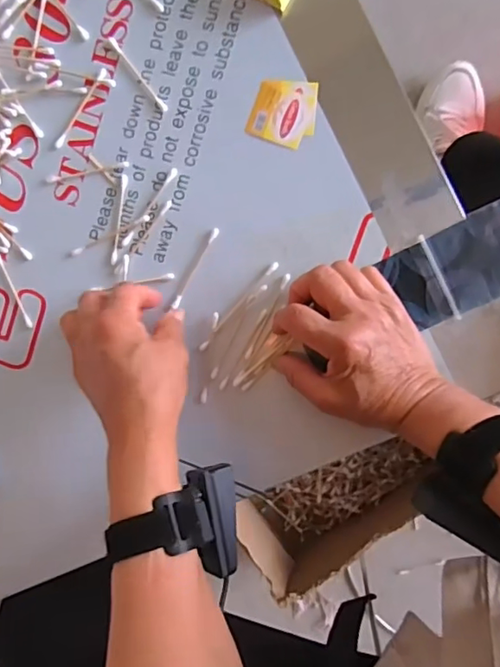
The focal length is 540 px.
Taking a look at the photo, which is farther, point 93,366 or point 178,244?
point 178,244

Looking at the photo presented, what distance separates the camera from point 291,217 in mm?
417

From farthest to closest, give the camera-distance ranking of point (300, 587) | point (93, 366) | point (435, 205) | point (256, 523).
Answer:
1. point (256, 523)
2. point (300, 587)
3. point (435, 205)
4. point (93, 366)

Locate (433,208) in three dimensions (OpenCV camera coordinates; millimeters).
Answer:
(134, -91, 403)

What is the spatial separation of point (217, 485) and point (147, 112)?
292 millimetres

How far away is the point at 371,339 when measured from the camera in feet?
1.193

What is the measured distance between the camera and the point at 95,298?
392mm

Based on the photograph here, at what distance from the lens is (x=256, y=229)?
42.0cm

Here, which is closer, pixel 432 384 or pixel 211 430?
pixel 432 384

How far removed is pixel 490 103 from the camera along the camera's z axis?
0.810 meters

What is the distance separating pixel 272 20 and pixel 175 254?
191 mm

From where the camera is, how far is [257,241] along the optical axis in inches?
16.57

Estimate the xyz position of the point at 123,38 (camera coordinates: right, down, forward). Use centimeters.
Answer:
(-10.1, -23.5, 42.1)

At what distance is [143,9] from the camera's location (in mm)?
418

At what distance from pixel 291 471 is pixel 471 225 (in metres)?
0.231

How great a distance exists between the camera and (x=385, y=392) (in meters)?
0.366

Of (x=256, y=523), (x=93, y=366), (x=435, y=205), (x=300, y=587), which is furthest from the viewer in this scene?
(x=256, y=523)

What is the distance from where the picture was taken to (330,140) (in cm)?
40.8

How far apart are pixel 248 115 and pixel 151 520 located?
0.300 meters

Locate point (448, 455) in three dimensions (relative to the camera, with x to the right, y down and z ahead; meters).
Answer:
(0.122, 0.075, 0.340)

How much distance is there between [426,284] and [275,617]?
716 millimetres

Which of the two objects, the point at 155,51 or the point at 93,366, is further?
the point at 155,51
